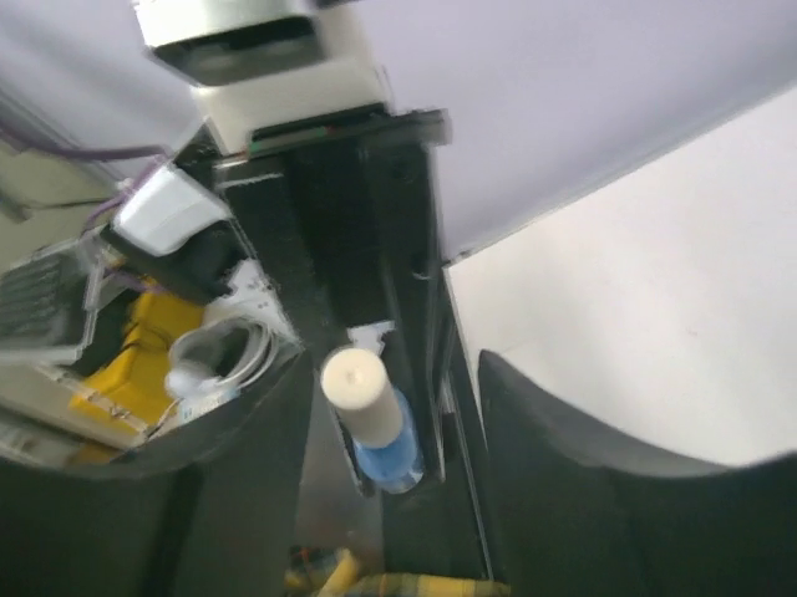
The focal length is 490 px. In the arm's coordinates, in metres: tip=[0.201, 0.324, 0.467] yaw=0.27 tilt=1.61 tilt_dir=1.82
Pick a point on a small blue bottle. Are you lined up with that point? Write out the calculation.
Small blue bottle: pixel (375, 411)
Going straight down, the gripper lands: below the picture
Offset right in the picture ≈ 0.005 m
Offset up in the picture ≈ -0.027 m (measured in the arm's xy plane; from this camera angle, the point appears above the landing spot)
Picture right, in the arm's axes = (cos(yaw), sin(yaw)) = (cos(0.27), sin(0.27)) = (0.964, 0.267)
Picture up, in the arm's axes = (-sin(yaw), cos(yaw)) = (-0.267, 0.964)
Move = offset right · picture right + offset up · picture up = 0.005 · (0.964, 0.267) + (-0.027) · (-0.267, 0.964) = (0.012, -0.025) m
New position = tip + move = (0.201, 0.324) + (0.012, -0.025) = (0.213, 0.299) m
Length of the move = √(0.012² + (-0.025)²) = 0.028 m
Lined up (within 0.02 m)? 0.028 ≥ 0.02, so no
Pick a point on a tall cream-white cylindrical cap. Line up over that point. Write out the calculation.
Tall cream-white cylindrical cap: pixel (355, 382)
Going straight down, the gripper lands: below the picture
Offset right in the picture ≈ 0.007 m
Offset up in the picture ≈ -0.026 m (measured in the arm's xy plane; from this camera angle, the point appears above the landing spot)
Picture right, in the arm's axes = (cos(yaw), sin(yaw)) = (cos(0.27), sin(0.27)) = (0.964, 0.267)
Picture up, in the arm's axes = (-sin(yaw), cos(yaw)) = (-0.267, 0.964)
Move = offset right · picture right + offset up · picture up = 0.007 · (0.964, 0.267) + (-0.026) · (-0.267, 0.964) = (0.014, -0.023) m
New position = tip + move = (0.201, 0.324) + (0.014, -0.023) = (0.215, 0.301) m
Length of the move = √(0.014² + (-0.023)²) = 0.027 m
Lined up to begin with (within 0.02 m)? 0.027 ≥ 0.02, so no
